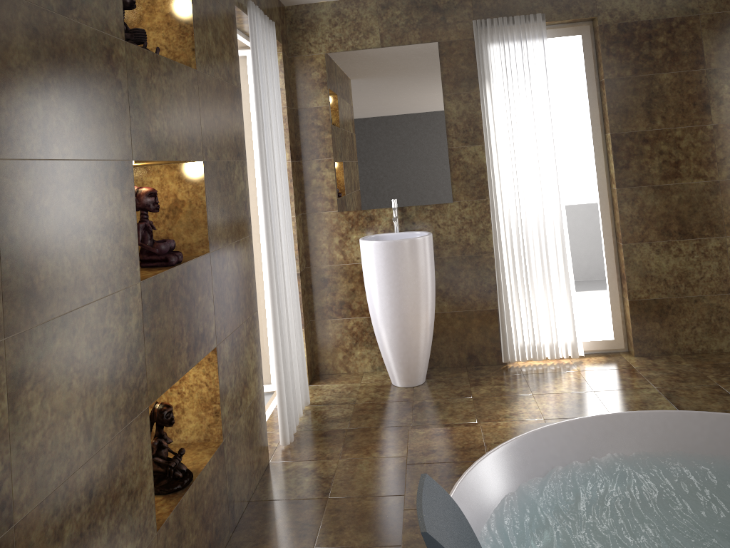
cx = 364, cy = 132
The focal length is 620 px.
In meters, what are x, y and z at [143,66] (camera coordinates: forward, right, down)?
(1.95, -0.70, -0.21)

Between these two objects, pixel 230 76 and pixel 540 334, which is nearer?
pixel 230 76

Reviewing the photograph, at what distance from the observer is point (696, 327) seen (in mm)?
3889

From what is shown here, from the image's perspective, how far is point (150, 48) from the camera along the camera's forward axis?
8.03 ft

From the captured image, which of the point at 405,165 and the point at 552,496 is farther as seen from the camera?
the point at 405,165

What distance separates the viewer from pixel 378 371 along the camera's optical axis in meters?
4.07

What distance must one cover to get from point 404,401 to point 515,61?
2.20 metres

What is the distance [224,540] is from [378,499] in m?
0.62

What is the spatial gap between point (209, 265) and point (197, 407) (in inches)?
21.3

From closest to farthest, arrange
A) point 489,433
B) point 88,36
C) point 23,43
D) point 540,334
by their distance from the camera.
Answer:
point 23,43 → point 88,36 → point 489,433 → point 540,334

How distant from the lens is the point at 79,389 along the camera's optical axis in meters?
1.45

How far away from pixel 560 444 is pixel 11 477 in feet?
6.85

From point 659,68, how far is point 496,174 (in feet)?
4.11

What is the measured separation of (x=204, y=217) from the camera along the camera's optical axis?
2394 mm

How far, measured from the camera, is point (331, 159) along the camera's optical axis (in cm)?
417

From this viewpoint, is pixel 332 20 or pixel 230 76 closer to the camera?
pixel 230 76

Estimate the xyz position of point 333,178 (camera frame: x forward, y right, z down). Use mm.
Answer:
(4159, -209, 314)

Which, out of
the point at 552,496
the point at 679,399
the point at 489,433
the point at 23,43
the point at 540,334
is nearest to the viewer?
the point at 23,43

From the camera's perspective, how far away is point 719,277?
3.89m

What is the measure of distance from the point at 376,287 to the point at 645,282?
174 cm

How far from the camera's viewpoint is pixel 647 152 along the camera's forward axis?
397 centimetres

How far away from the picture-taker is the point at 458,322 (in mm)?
4031

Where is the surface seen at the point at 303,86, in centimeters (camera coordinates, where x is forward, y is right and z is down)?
(421, -42, -31)
